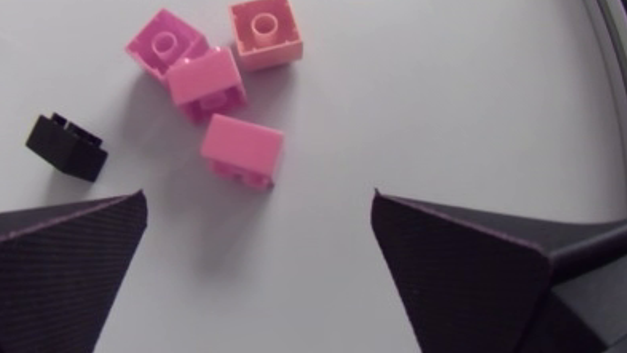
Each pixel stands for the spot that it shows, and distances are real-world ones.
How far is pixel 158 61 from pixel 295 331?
5.99 inches

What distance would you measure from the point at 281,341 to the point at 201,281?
49 millimetres

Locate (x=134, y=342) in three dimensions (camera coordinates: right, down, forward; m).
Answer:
(-0.088, 0.092, 0.160)

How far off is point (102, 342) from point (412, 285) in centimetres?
16.4

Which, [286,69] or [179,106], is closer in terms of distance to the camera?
[179,106]

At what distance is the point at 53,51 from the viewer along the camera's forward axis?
17.9 cm

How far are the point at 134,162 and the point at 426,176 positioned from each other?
152mm

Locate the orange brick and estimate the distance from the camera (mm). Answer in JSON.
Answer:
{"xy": [265, 29], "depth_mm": 172}

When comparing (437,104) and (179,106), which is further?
(437,104)

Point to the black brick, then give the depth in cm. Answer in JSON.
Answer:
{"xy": [66, 146], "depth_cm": 14.2}

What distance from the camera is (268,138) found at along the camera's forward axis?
14.7 cm

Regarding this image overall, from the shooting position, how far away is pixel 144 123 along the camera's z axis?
17.7 cm

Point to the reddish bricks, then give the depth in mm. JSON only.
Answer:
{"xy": [241, 147], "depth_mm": 146}

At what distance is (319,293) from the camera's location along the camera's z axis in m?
0.170

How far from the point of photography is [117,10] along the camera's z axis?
18.6 centimetres

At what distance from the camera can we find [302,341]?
16.7 cm

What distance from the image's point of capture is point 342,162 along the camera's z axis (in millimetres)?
180

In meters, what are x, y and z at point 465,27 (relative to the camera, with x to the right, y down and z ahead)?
(0.097, -0.086, 0.196)

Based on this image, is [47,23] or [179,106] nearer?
[179,106]

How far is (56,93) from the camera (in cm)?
17.6
